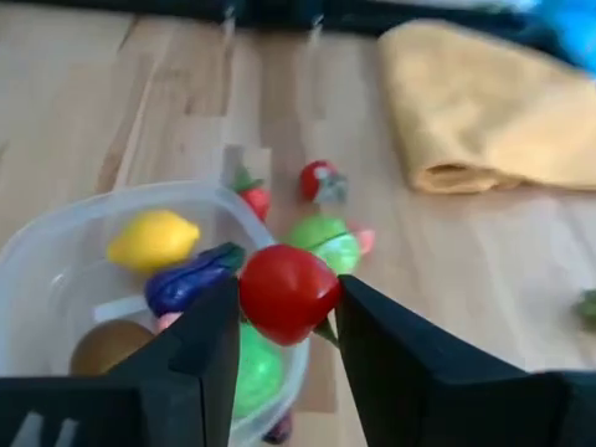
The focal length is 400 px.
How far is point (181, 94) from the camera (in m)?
0.410
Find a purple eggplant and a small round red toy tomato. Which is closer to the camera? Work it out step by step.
Purple eggplant: at (174, 287), depth ≈ 23.7 cm
Small round red toy tomato: at (289, 286), depth ≈ 9.7 cm
Comparison: 9.7 < 23.7
Answer: small round red toy tomato
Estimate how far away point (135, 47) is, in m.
0.455
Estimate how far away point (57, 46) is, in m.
0.443
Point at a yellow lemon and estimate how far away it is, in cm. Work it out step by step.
Position in the image: (154, 242)
Edge pixels: (137, 270), (170, 211)
Size in the image = √((170 - 137)² + (270 - 211)²) = 68 px
Actual size ≈ 4.4 cm
Depth = focal length · actual size / size in the image = 400 · 4.4 / 68 = 25.9 cm
